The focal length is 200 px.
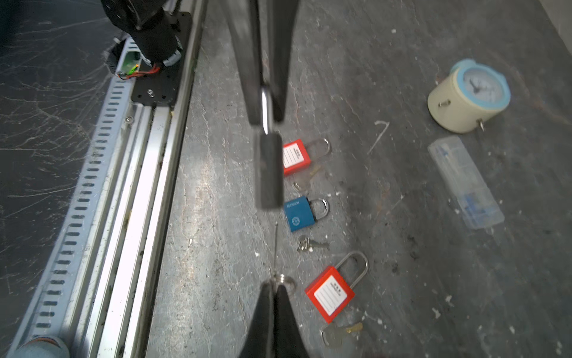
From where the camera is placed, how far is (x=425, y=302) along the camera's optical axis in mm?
253

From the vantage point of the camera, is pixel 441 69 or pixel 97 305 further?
pixel 441 69

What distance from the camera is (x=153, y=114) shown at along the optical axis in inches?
13.24

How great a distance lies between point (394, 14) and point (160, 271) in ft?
1.959

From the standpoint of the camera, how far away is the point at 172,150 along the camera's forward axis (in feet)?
1.029

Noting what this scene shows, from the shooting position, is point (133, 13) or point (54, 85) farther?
point (54, 85)

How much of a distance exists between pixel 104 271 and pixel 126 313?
57mm

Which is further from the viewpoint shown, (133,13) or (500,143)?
(500,143)

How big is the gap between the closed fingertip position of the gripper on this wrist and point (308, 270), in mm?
185

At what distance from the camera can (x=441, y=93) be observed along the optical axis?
31.2cm

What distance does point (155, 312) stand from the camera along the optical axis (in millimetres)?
247

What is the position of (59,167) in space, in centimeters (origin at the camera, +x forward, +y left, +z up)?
(29.8, 31.7, 1.5)

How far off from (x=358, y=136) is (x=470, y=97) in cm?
15.2

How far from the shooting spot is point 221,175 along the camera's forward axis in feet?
0.988

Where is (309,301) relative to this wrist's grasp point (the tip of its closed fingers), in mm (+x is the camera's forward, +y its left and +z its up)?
(155, -46, -93)

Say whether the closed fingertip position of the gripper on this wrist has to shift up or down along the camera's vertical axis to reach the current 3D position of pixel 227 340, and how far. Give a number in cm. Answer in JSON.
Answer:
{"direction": "down", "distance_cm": 12.9}

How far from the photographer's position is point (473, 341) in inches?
9.50

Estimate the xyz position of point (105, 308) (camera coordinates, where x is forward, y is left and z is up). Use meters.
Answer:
(0.252, 0.209, -0.153)

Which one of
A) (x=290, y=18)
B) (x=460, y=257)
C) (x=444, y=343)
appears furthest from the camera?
(x=460, y=257)

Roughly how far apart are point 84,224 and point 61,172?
0.089m

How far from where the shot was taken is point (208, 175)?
301mm

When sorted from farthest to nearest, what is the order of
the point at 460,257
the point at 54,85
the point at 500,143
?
1. the point at 54,85
2. the point at 500,143
3. the point at 460,257

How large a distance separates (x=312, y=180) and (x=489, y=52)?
0.424 m

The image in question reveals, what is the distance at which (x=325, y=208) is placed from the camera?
0.281 meters

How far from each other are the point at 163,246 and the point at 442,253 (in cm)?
37.7

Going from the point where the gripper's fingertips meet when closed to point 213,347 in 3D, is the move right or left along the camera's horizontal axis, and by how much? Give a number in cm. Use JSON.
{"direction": "left", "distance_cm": 6.9}

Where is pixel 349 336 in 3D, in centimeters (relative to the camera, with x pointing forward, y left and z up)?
(24.1, -9.1, -17.8)
